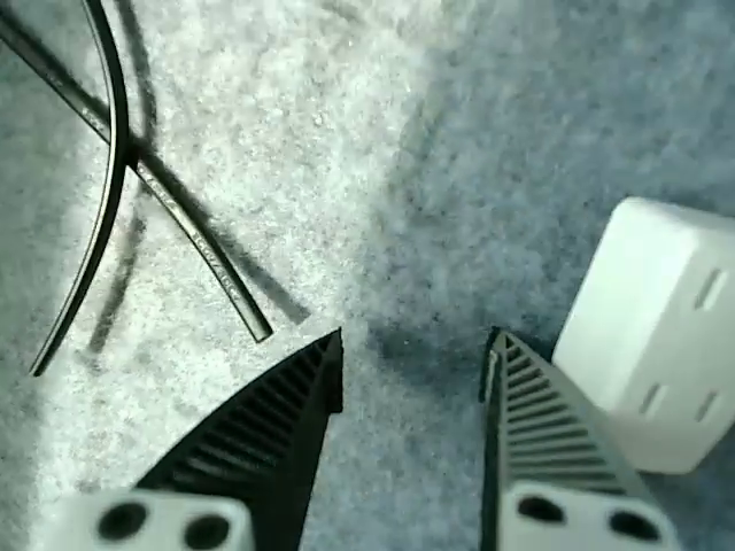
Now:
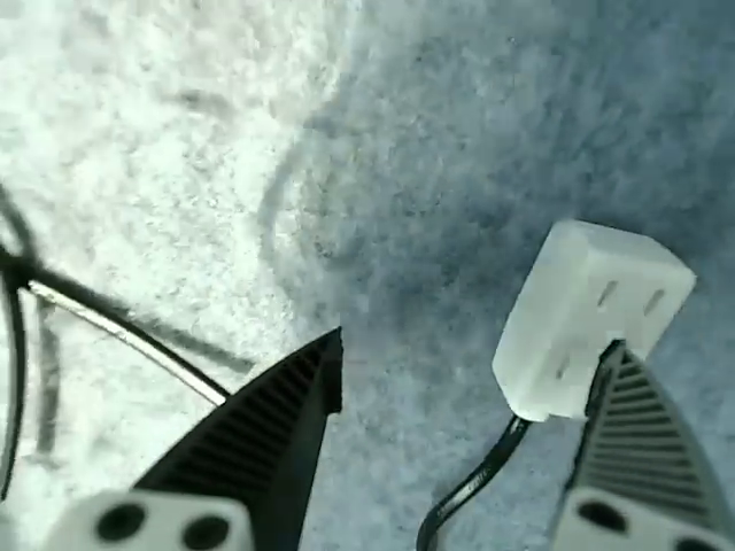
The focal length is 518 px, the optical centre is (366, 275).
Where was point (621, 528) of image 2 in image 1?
on the gripper
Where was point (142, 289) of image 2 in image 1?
[230, 199]
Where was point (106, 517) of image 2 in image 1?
on the gripper
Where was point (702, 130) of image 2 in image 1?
out of view
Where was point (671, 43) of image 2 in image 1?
out of view
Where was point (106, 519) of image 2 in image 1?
on the gripper
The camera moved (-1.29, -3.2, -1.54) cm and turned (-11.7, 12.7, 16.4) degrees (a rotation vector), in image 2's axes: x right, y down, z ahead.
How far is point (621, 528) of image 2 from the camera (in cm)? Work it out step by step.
Match in image 1: it moves with the camera, so can't triangulate
Depth ≈ 7.0 cm
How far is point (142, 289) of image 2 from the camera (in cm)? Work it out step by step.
Match in image 1: (230, 199)
Lens distortion: small
With the camera's turn undone = (230, 199) rotated by (11.7, -12.7, -16.4) degrees = (53, 141)
Disparity in y = 141 − 289 = -148 px
Pixels from centre = 141 − 275 = -134 px
Depth = (focal length × move down − pixels from centre × move ahead) / disparity = (518 × (-3.2) − (-134) × (-1.54)) / (-148) = (-1657.6 − 206.36) / (-148) = -1863.96 / (-148) = 12.6 cm
